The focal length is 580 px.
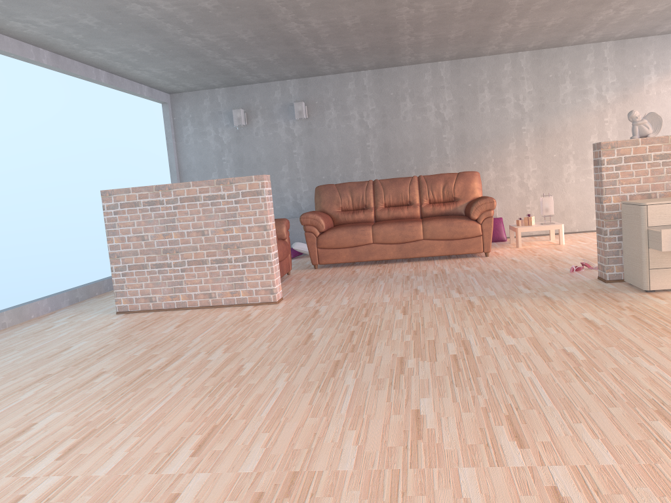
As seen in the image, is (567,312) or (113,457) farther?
(567,312)

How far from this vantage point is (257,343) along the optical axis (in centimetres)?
355

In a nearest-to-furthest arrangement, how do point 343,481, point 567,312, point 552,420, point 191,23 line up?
point 343,481
point 552,420
point 567,312
point 191,23

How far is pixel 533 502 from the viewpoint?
1.58m

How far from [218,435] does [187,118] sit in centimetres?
696

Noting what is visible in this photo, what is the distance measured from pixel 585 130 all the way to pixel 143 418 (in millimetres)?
7074

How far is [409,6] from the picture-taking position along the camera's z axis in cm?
528

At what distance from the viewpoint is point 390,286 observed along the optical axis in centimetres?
509

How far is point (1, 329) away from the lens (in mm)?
4737

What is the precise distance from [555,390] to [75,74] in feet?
18.9

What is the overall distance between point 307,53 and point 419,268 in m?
2.83

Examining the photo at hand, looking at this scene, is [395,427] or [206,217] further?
[206,217]

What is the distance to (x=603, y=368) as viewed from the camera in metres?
2.56

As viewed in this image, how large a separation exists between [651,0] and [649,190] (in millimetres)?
2709

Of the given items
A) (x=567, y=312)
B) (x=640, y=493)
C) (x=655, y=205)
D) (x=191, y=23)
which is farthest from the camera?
(x=191, y=23)

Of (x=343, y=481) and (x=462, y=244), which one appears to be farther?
(x=462, y=244)

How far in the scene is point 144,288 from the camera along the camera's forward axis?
4908mm

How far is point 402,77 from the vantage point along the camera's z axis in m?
7.95

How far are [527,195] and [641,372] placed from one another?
18.9ft

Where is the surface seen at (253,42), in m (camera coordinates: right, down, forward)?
(-0.85, -2.16, 6.00)

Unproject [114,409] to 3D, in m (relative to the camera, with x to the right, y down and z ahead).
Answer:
(-1.00, 0.71, 2.62)

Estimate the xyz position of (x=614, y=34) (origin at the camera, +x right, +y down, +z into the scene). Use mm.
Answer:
(3443, -2682, 7175)

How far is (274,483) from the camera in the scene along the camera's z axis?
5.93 feet
